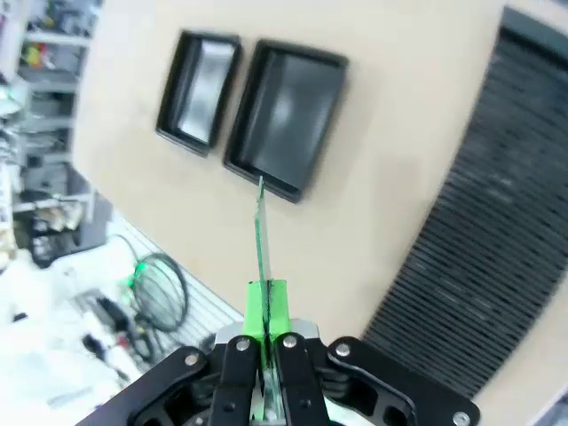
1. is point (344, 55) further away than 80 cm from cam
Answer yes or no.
no
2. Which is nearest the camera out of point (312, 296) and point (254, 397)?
point (254, 397)
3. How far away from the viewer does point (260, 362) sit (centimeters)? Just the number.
10.1
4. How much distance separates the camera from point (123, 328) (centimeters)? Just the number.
99.5
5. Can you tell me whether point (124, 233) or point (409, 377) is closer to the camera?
point (409, 377)
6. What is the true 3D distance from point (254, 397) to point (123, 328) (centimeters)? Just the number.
111.7
